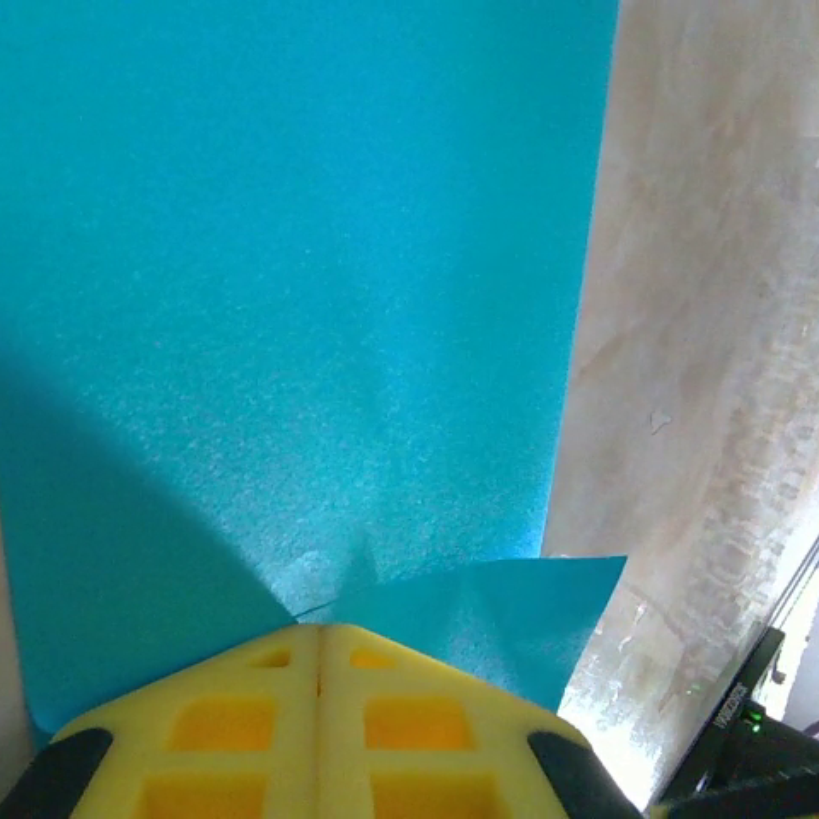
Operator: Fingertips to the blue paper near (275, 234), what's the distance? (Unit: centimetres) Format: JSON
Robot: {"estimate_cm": 5.8}
